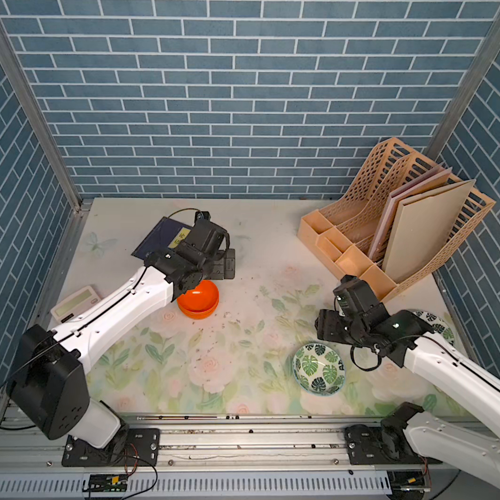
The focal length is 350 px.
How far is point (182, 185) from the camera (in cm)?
122.6
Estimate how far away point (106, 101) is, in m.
0.98
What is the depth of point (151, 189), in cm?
124.1
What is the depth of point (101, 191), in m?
1.25
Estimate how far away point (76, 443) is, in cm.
74.9
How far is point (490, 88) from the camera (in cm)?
88.0
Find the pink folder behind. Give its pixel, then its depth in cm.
(378, 246), 93.9 cm
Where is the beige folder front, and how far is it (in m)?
(425, 222), 1.037 m
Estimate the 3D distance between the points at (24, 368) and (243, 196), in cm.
93.2
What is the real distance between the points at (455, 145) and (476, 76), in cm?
19.1
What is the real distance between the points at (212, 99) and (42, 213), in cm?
61.3
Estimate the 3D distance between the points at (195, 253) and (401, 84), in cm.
75.4
